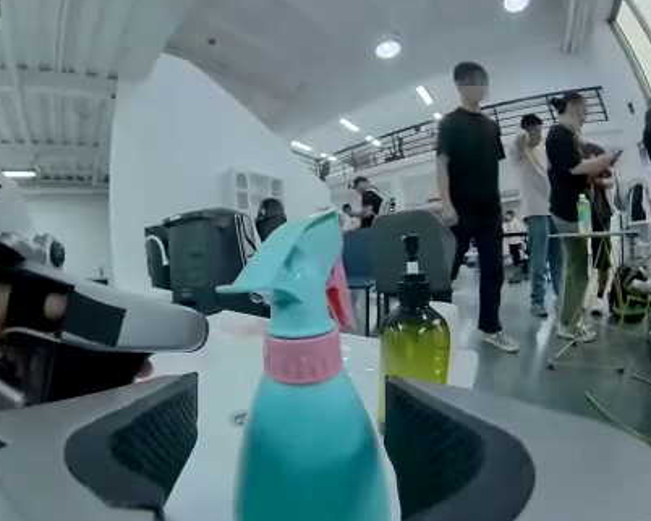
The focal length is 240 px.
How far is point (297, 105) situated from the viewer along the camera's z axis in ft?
20.945

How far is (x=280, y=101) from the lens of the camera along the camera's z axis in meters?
6.215

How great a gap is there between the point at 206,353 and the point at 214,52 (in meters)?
6.482

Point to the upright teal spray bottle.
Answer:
(313,476)

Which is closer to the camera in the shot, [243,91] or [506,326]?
[506,326]

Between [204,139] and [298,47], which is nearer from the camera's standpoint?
[204,139]

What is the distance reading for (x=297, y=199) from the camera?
4.173 meters

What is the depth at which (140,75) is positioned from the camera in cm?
138.3

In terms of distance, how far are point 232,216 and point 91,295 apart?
5.984 ft

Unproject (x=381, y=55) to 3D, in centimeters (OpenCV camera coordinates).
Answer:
(127.1, -415.7, 417.1)

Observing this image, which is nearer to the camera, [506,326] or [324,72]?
[506,326]

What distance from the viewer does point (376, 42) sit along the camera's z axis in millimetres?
4425

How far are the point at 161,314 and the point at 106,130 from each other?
139.49 inches

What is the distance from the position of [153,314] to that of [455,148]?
5.357 ft

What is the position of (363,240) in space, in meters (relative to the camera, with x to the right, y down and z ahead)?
(0.310, -0.164, 1.994)

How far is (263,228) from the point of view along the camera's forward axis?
204.6 cm

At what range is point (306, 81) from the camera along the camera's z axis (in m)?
5.573

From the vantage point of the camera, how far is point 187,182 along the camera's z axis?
7.918ft
